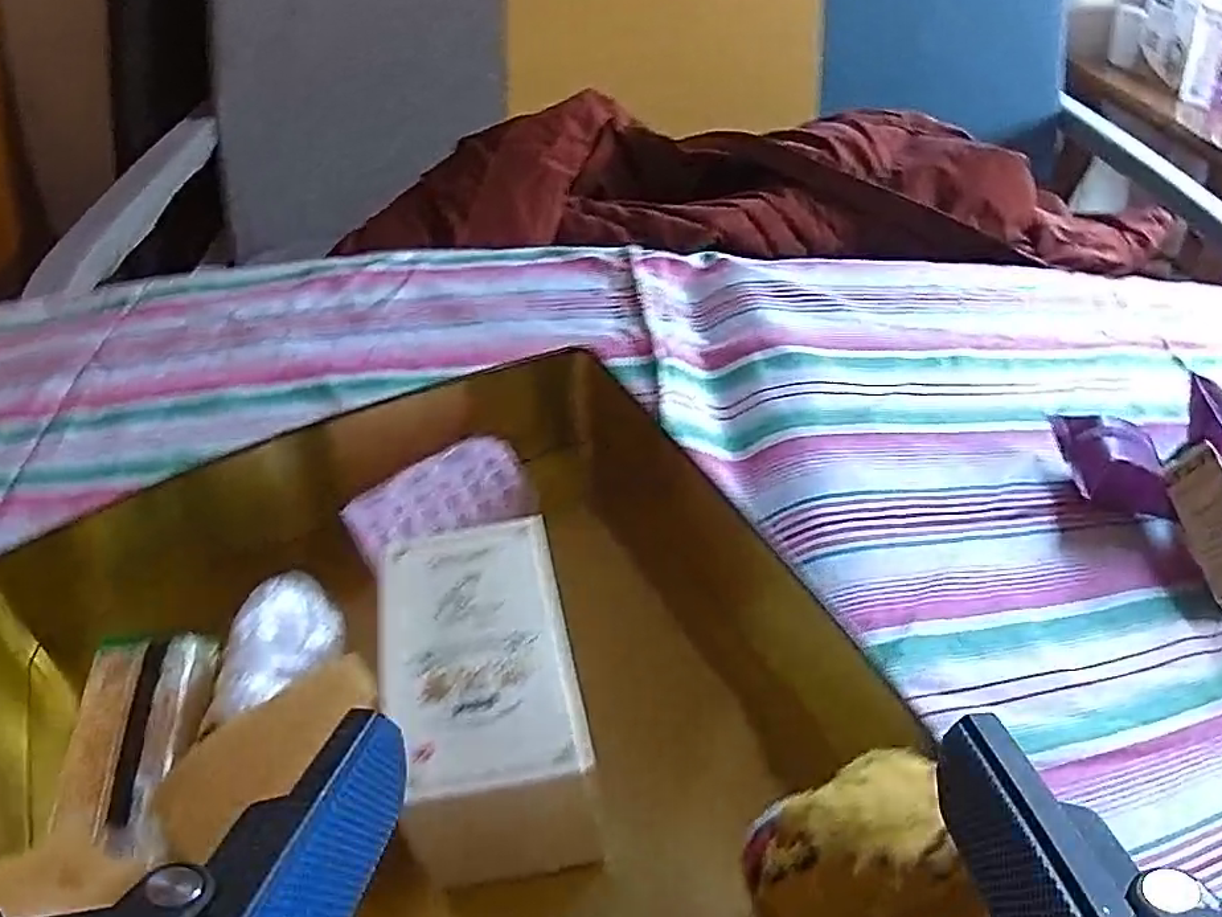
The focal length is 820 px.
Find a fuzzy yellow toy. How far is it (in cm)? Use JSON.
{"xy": [860, 895], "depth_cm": 15.7}
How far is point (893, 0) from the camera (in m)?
0.858
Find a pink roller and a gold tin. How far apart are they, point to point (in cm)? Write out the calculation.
Pink roller: at (443, 491), depth ≈ 28.9 cm
Gold tin: at (13, 656), depth ≈ 24.2 cm
Offset in the image plane ≈ 19.1 cm
Depth offset = 28.9 − 24.2 = 4.7 cm
Total distance = √(offset in the image plane² + depth offset²) = √(19.1² + 4.7²) = 19.7 cm
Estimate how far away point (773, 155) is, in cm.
59.3
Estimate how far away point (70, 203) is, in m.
1.061
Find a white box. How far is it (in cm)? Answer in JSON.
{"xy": [483, 643], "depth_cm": 21.8}
